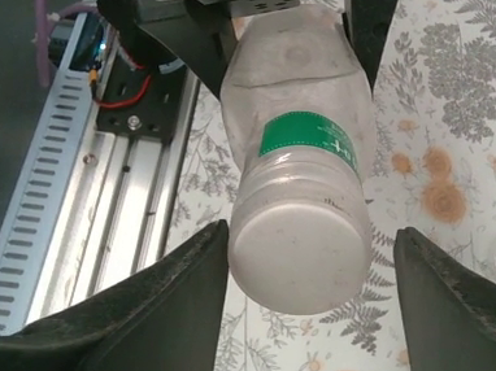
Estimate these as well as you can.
Query: Suppose both were swapped for identical balls at the same spots. Which ball would appear tinier, the white cap at (299, 251) or the aluminium rail at (94, 212)?
Result: The aluminium rail
Query: If the gripper must move toward the aluminium rail at (94, 212), should it shift right or left in the camera image?
Result: Left
Query: If the white cap at (299, 251) were knocked directly away from the aluminium rail at (94, 212), would it slide toward the left or right edge of the picture?
Result: Right
